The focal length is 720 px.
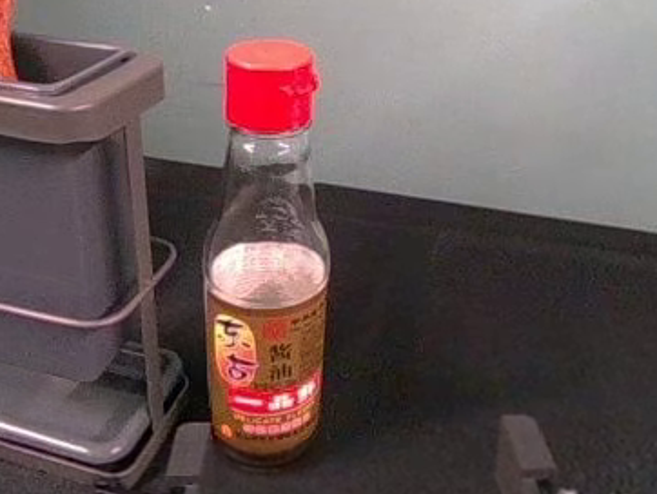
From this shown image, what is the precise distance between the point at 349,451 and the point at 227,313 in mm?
97

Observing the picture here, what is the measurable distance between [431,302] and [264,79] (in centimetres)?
21.3

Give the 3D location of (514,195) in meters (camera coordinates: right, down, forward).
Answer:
(0.213, -0.060, 0.825)

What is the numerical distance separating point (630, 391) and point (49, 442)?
0.264m

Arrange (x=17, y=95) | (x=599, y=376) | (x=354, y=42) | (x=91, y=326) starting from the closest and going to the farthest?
(x=17, y=95) < (x=91, y=326) < (x=599, y=376) < (x=354, y=42)

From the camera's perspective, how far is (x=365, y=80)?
78.6cm

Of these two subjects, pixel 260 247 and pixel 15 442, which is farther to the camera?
pixel 15 442

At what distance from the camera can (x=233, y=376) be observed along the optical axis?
27.3 centimetres

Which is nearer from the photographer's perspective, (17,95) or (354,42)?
(17,95)

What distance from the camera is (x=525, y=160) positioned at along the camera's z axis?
0.798 meters

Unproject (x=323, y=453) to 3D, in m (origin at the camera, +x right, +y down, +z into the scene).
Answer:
(-0.002, 0.087, 0.314)

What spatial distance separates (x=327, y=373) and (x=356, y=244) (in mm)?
116

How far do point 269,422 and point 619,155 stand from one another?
2.028 feet

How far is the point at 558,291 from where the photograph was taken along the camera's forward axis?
41.5 centimetres

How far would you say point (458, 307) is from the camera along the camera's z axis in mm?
400

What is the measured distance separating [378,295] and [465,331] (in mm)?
53

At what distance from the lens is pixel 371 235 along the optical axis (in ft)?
1.496

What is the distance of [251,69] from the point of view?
0.221 meters

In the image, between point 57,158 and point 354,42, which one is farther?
point 354,42

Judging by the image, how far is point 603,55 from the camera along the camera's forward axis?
2.359ft

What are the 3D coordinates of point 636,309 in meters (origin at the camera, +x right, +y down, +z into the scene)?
(0.170, 0.034, 0.404)

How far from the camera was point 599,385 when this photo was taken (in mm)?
357

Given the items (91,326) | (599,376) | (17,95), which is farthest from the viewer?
(599,376)
